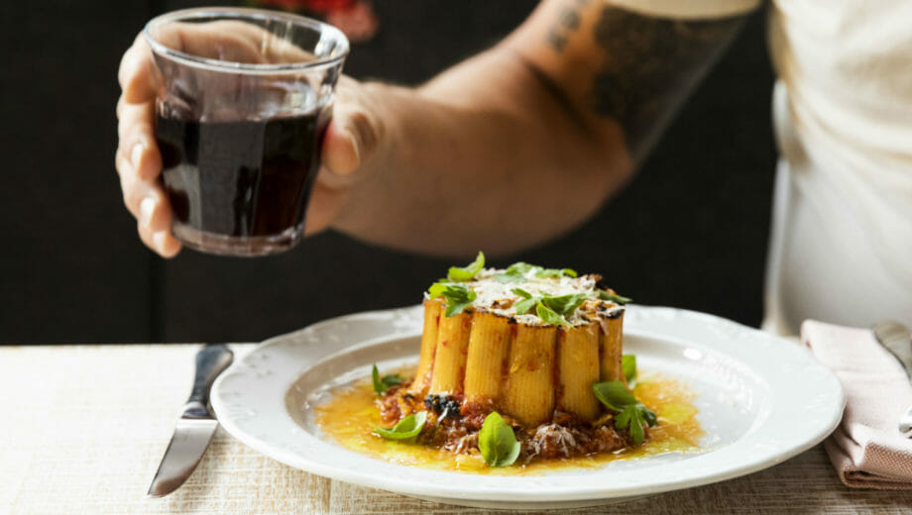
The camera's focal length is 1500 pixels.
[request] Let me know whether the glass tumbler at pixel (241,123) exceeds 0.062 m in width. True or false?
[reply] true
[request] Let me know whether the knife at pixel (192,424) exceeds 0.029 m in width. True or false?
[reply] false
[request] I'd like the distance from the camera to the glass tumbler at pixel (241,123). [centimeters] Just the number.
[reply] 66.6
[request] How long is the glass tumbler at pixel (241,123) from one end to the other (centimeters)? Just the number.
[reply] 11.1
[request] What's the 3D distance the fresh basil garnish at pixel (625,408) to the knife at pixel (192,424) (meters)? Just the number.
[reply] 0.185
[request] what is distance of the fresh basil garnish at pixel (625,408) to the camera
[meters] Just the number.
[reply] 0.635
